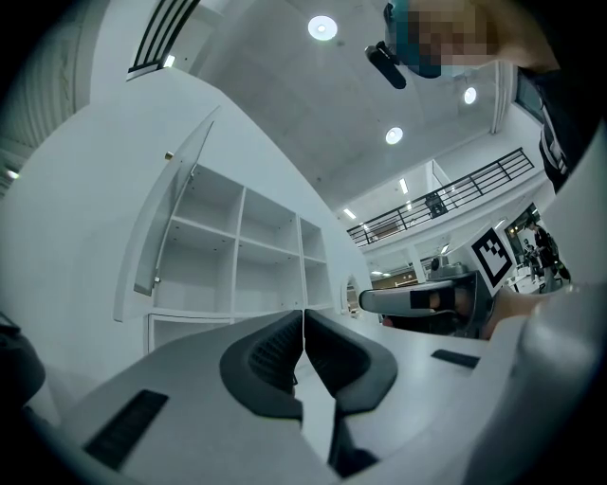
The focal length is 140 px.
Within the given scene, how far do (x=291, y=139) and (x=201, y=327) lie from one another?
5.261m

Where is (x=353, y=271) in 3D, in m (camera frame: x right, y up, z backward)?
(0.760, -0.474, -2.087)

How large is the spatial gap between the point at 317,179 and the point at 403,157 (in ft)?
11.656

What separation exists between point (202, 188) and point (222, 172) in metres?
0.160

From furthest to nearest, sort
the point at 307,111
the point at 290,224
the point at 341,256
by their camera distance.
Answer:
1. the point at 307,111
2. the point at 341,256
3. the point at 290,224

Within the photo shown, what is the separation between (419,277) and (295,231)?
439.9 cm

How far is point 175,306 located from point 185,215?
0.466 metres

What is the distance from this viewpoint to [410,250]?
3.786 m

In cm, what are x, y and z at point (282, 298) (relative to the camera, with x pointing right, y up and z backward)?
(-13.8, -38.4, -89.3)

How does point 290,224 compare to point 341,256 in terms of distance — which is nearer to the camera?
point 290,224

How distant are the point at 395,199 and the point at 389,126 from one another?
3135mm

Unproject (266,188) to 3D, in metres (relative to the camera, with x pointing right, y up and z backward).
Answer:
(-0.347, 0.481, -1.275)

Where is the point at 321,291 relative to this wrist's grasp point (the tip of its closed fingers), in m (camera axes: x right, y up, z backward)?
(0.126, -0.333, -0.933)

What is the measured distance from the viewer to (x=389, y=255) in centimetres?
458.8

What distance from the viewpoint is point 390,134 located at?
345.0 cm

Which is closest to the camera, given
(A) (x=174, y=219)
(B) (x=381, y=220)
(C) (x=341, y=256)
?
(A) (x=174, y=219)

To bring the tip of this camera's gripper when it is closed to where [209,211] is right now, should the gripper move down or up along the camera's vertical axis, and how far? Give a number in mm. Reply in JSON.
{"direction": "up", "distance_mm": 225}

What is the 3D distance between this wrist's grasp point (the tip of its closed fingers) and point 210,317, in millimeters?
497

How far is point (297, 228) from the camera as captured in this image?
0.970m

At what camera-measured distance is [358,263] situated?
2.456 metres

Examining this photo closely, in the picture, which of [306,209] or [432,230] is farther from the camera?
[432,230]

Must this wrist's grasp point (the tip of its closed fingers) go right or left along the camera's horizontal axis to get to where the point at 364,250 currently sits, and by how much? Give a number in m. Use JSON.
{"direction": "right", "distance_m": 2.065}

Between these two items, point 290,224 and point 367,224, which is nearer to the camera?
point 290,224

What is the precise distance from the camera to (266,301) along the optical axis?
2.802ft

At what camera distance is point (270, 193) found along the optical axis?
1306 mm

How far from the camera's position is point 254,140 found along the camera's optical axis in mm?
1467

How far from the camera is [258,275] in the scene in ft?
2.898
